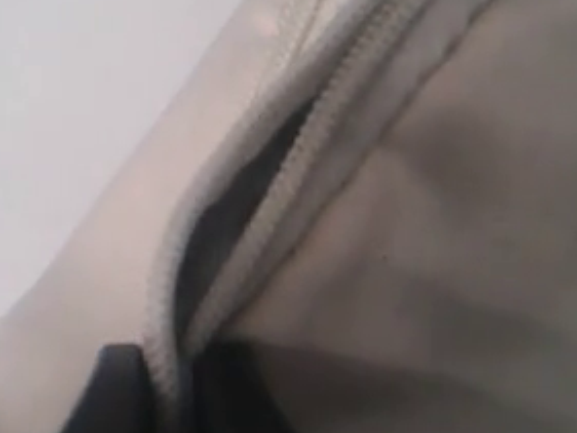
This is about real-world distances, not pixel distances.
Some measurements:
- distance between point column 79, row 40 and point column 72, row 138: 43 mm.
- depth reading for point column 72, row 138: 322 mm.
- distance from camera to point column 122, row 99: 323 mm.
